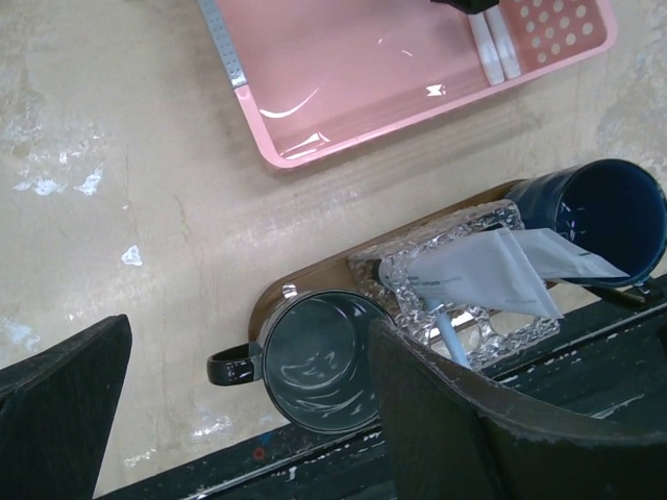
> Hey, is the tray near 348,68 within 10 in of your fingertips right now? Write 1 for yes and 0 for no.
0
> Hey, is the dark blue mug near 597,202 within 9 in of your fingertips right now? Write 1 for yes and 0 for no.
0
